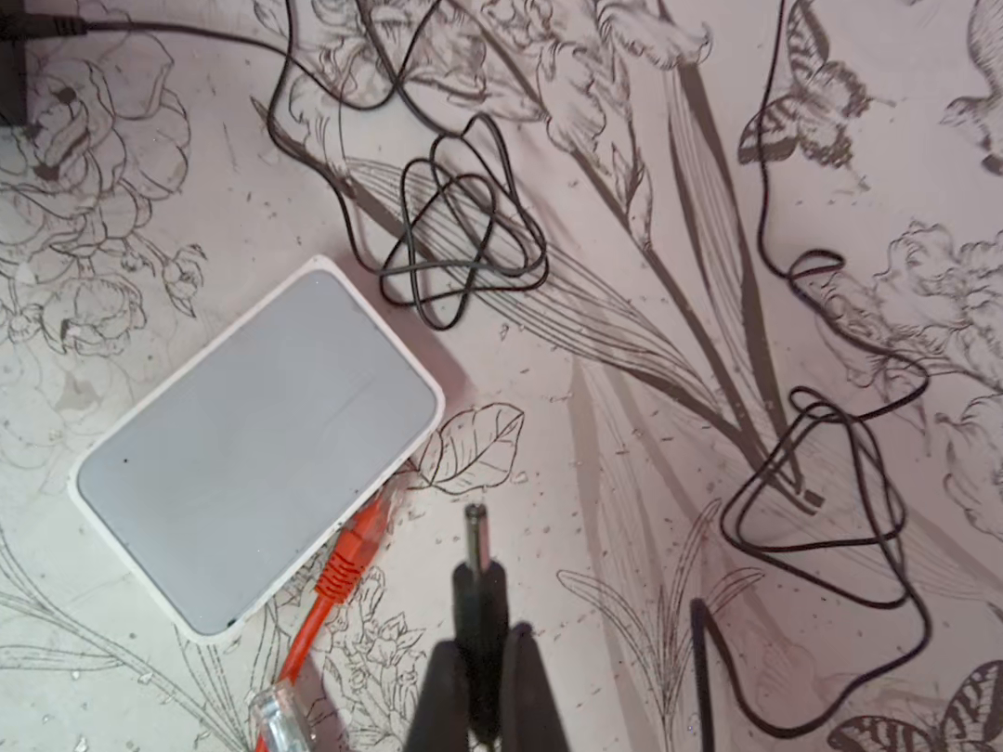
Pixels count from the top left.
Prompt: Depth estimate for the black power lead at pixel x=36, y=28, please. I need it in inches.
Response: Looks like 8.6 in.

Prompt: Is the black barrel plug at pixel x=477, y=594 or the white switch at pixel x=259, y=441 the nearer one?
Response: The black barrel plug is in front.

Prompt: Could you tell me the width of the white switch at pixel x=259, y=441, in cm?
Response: About 6.9 cm across.

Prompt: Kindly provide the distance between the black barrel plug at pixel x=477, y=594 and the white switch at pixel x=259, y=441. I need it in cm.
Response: roughly 12.9 cm

